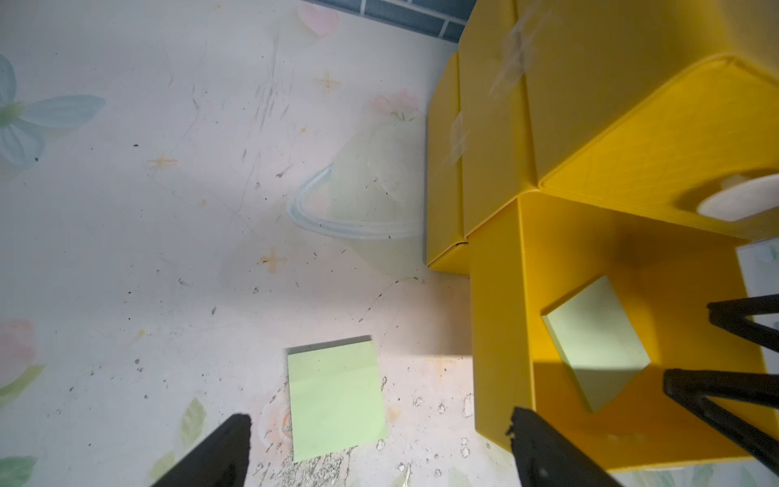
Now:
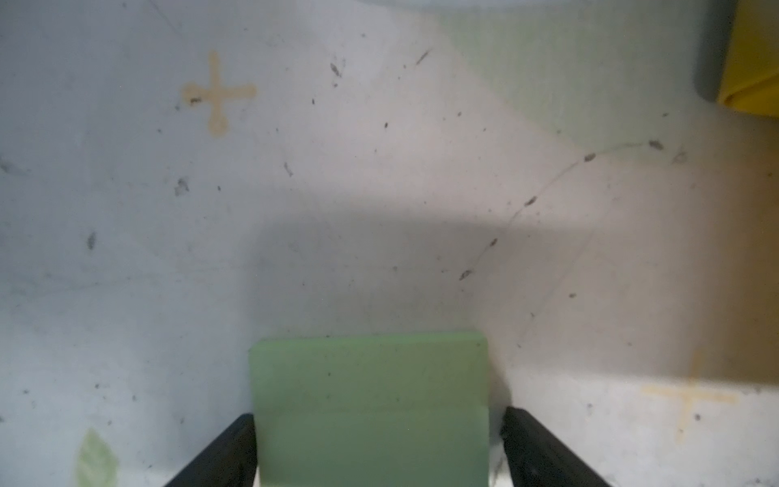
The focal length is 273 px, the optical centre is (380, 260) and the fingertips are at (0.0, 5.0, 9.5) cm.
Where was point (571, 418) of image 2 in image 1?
[403, 374]
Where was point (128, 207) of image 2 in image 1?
[232, 298]
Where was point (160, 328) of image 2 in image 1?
[238, 346]
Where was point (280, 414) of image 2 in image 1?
[299, 379]
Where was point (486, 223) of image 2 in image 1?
[366, 302]
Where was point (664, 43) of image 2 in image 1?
[413, 250]
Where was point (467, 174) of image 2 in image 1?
[359, 286]
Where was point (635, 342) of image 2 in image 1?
[420, 342]
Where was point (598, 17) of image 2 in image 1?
[394, 242]
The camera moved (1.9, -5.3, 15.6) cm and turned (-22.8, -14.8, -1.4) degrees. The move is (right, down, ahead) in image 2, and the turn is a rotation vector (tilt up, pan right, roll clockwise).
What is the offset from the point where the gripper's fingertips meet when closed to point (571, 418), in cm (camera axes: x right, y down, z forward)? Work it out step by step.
Match in image 1: (403, 374)
Lens distortion: small
With the camera's turn undone = (403, 374) rotated by (22.8, 14.8, 1.4) degrees = (472, 263)
Shift in y = 263 - 418 = -155 px
Pixels from centre = 263 - 260 = 3 px
Depth = (focal length · move down - pixels from centre · move ahead) / shift = (273 · (-5.3) - 3 · 15.6) / (-155) = (-1446.9 - 46.8) / (-155) = -1493.7 / (-155) = 9.6 cm
Right of the camera ≈ 6.7 cm
Down from the camera ≈ 5.2 cm
Offset = (right, down, depth) - fingertips = (6.7, 5.2, 9.6) - (0.0, 5.0, 9.5) = (6.7, 0.2, 0.1) cm
If I closed now, would that point be between the fingertips? no
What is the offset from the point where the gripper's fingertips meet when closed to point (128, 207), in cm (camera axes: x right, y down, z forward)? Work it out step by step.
Match in image 1: (232, 298)
Lens distortion: small
With the camera's turn undone = (232, 298) rotated by (22.8, 14.8, 1.4) degrees = (312, 186)
Shift in x = 312 - 128 = 184 px
Pixels from centre = 312 - 380 = -68 px
Depth = (focal length · move right - pixels from centre · move ahead) / shift = (273 · 1.9 - (-68) · 15.6) / 184 = (518.7 - (-1060.8)) / 184 = 1579.5 / 184 = 8.6 cm
Right of the camera = (x - centre x) · depth / focal length = (128 - 380) · 8.6 / 273 = -7.9 cm
Down from the camera = (y - centre y) · depth / focal length = (207 - 260) · 8.6 / 273 = -1.7 cm
Offset = (right, down, depth) - fingertips = (-7.9, -1.7, 8.6) - (0.0, 5.0, 9.5) = (-7.9, -6.7, -0.9) cm
If I closed now, would that point be between the fingertips? no
